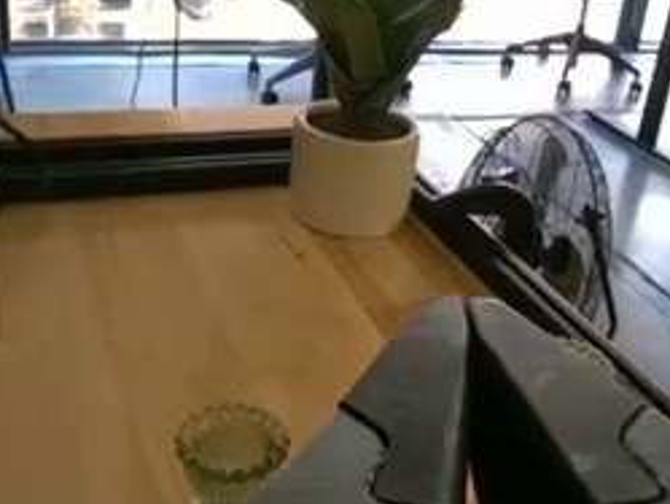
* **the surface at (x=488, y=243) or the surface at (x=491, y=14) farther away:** The surface at (x=491, y=14)
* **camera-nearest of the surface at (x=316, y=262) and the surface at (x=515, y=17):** The surface at (x=316, y=262)
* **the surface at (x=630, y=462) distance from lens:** 2.6 in
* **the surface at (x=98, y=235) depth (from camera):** 24.1 in
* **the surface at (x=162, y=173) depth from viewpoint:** 26.8 in
